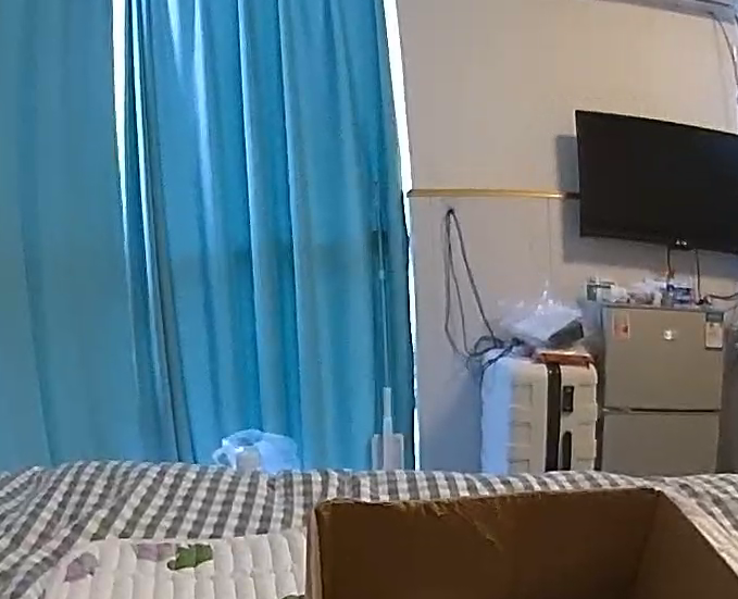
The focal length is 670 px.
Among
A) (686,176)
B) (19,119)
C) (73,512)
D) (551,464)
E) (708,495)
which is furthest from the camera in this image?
(686,176)

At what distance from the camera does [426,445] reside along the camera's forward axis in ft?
7.316

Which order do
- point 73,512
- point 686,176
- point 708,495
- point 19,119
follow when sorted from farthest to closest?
point 686,176
point 19,119
point 708,495
point 73,512

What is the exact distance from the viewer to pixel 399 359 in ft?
7.457

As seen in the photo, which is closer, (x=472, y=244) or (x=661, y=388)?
(x=661, y=388)

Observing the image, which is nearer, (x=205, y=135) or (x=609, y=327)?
(x=609, y=327)

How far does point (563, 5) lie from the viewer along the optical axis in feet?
7.078

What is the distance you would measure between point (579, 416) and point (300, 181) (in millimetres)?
1180

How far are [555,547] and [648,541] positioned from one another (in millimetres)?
63

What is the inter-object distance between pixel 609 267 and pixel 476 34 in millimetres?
898

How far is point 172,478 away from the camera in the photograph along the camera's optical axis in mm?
601

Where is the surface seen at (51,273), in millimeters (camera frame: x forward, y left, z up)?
(1624, 815, 105)

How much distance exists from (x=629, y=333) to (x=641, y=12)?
123.8 centimetres

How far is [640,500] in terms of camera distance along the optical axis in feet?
1.200

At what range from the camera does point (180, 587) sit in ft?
1.377

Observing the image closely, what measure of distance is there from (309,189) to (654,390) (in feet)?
4.165

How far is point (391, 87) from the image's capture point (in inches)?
87.52

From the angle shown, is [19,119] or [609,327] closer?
[19,119]

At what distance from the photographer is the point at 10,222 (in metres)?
1.416

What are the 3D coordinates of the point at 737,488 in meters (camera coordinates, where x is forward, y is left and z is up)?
(0.584, -0.377, -0.161)

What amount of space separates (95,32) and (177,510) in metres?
1.963

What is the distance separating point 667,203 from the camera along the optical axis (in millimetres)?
2082

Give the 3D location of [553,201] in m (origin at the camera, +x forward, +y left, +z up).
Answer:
(2.165, -0.607, 0.348)
